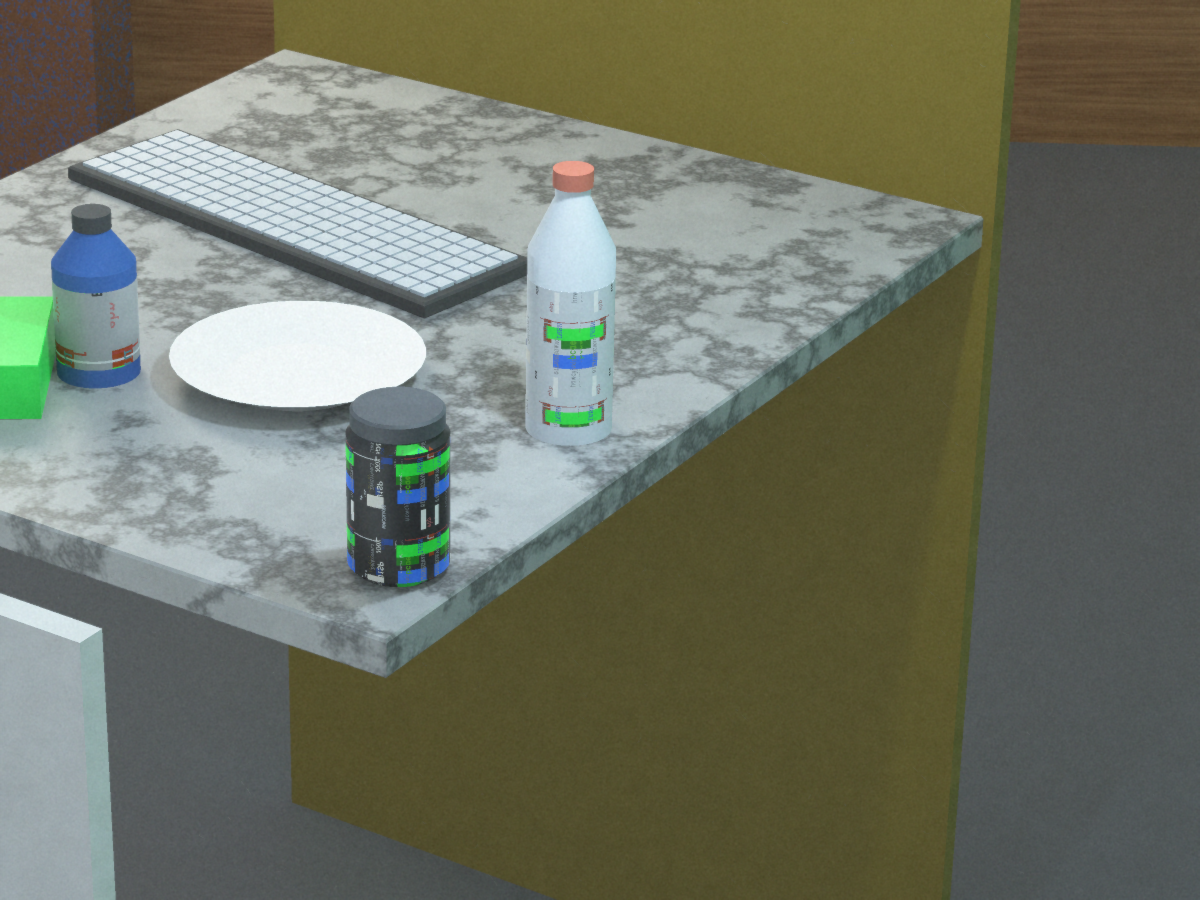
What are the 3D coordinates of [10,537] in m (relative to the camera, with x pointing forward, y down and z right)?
(2.431, 0.062, -0.420)

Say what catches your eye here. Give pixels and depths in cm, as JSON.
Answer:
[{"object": "keyboard", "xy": [302, 222], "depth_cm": 287.7}, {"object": "jar", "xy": [398, 486], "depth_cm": 229.7}]

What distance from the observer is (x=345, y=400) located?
8.412 feet

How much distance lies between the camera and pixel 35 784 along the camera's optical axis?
2.02m

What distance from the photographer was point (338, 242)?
2.84 m

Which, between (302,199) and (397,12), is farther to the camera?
(397,12)

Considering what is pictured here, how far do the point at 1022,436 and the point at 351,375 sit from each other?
2.07m

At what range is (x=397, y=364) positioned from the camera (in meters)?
2.63

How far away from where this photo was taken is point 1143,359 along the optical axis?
4.79m

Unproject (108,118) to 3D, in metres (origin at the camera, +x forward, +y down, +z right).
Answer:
(4.825, -0.469, -0.696)

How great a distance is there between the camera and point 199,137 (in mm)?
3057

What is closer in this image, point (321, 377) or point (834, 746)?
point (321, 377)

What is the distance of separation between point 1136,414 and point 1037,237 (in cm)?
62.4

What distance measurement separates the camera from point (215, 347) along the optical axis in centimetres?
265.9

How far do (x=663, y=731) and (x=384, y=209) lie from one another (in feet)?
2.35

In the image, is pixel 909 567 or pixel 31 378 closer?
pixel 31 378

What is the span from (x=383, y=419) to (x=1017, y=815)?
159.4 cm

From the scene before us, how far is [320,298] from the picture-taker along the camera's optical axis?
9.108ft
